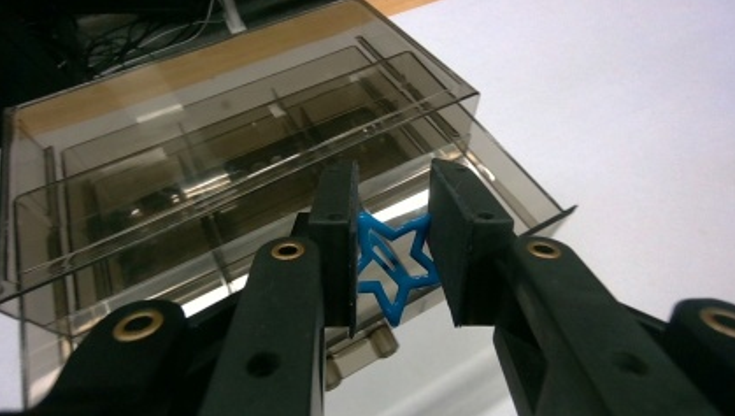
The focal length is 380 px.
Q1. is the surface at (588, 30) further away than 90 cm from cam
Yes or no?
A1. no

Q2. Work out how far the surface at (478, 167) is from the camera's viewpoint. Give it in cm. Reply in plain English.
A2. Roughly 21.2 cm.

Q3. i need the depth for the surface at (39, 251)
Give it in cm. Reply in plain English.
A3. About 17.5 cm from the camera.

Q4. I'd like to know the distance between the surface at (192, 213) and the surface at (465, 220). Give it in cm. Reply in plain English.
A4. About 13.1 cm, straight-line.

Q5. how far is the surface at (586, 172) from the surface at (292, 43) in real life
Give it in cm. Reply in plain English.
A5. Straight line: 25.2 cm.

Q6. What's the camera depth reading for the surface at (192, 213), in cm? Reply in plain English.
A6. Close to 16.8 cm.

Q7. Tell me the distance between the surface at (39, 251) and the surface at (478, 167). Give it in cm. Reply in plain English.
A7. Close to 22.0 cm.

